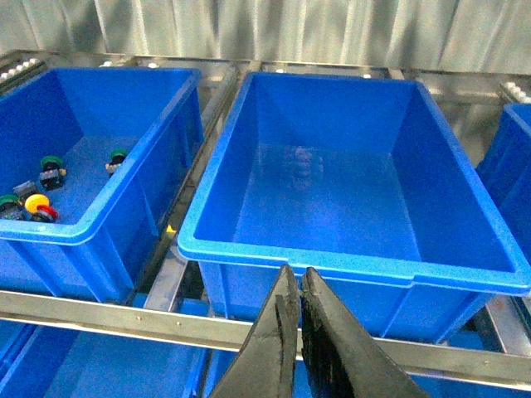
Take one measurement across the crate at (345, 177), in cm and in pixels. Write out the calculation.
Actual size: about 34.9 cm
Edge pixels: (200, 184), (502, 222)
Size in pixels = sqrt((502 - 200)^2 + (222 - 184)^2) = 304 px
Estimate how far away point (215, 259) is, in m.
0.331
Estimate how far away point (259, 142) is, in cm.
80.1
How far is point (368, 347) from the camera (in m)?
0.067
